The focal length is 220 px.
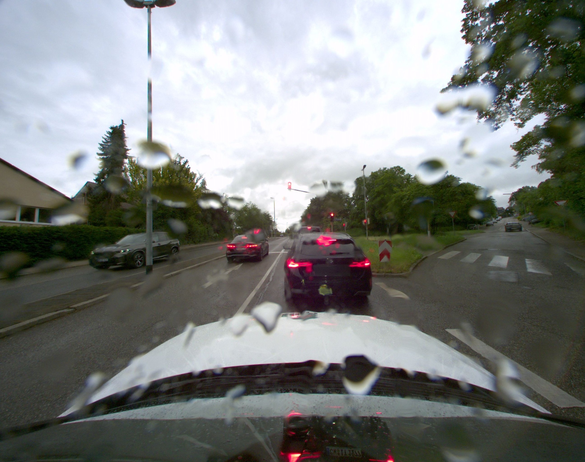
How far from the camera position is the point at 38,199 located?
19154 mm

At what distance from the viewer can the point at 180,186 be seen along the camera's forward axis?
2715cm

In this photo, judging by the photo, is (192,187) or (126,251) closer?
(126,251)

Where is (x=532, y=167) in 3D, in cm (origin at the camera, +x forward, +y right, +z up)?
(3757, 4055, 1047)

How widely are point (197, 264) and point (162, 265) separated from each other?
2597mm

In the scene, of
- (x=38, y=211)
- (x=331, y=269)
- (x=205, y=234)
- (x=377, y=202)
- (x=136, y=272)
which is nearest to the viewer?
(x=331, y=269)

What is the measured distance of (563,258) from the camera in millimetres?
9000

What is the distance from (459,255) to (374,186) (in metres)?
39.7

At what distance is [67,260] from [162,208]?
1034 centimetres

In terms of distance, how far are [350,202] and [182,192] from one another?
3791cm

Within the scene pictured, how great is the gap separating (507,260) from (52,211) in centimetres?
3307

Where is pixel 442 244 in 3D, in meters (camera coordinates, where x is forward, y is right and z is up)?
(14.90, 9.91, -0.98)

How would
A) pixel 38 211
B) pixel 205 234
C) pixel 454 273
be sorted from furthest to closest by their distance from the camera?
pixel 205 234
pixel 38 211
pixel 454 273

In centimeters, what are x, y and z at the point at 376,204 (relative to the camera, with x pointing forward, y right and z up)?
(4539, 1653, 506)

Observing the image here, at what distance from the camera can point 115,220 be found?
23037 millimetres

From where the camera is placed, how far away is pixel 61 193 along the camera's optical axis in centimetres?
2051

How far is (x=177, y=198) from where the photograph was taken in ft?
85.7

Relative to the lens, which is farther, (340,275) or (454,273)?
(454,273)

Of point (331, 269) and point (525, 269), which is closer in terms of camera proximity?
point (331, 269)

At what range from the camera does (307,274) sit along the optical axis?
167 inches

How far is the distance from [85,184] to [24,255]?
30.1 meters

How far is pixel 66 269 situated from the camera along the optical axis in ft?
38.5

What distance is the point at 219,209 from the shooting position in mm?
40394
